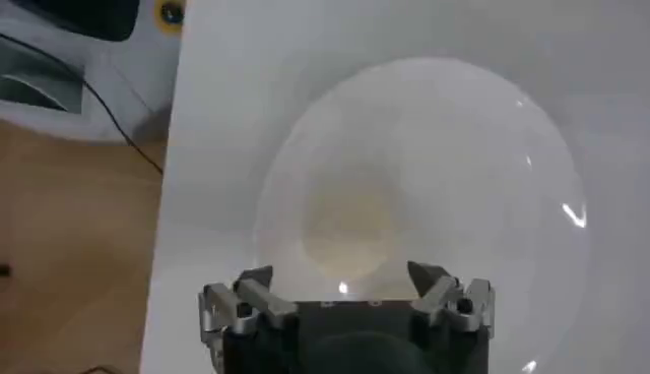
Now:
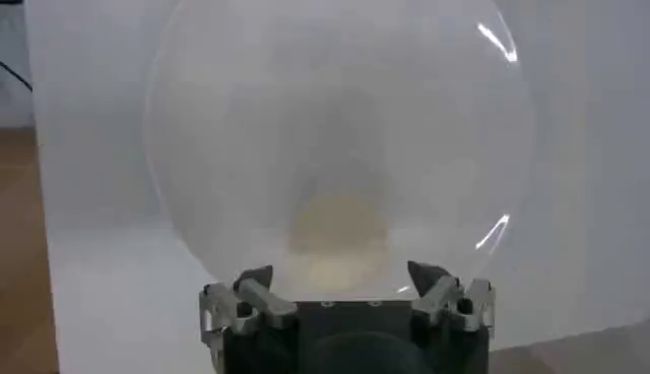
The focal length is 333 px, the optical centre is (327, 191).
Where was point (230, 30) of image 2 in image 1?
[335, 138]
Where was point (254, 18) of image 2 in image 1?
[357, 130]
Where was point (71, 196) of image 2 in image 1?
[179, 259]
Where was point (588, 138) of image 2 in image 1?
[635, 265]
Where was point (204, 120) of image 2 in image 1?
[301, 210]
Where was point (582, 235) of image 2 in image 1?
[622, 356]
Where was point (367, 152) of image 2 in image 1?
[433, 254]
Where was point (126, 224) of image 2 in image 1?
hidden
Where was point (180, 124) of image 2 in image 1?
[281, 211]
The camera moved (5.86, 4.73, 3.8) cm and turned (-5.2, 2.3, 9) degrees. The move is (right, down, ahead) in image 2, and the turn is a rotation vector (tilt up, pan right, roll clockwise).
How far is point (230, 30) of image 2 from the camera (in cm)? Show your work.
In image 1: (335, 138)
Lens distortion: small
Without the rotation = (335, 138) rotated by (5.2, -2.3, -9) degrees = (311, 107)
Disparity in x = 311 - 230 = 81 px
Pixels from centre = 311 - 327 = -16 px
Depth = (focal length * move right - pixels from centre * move ahead) / disparity = (333 * 5.86 - (-16) * 3.8) / 81 = (1951.38 - (-60.8)) / 81 = 2012.18 / 81 = 24.8 cm
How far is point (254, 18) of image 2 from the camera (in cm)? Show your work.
In image 1: (357, 130)
Lens distortion: small
Without the rotation = (357, 130) rotated by (5.2, -2.3, -9) degrees = (332, 95)
Disparity in x = 332 - 254 = 78 px
Pixels from centre = 332 - 327 = 5 px
Depth = (focal length * move right - pixels from centre * move ahead) / disparity = (333 * 5.86 - 5 * 3.8) / 78 = (1951.38 - 19) / 78 = 1932.38 / 78 = 24.8 cm
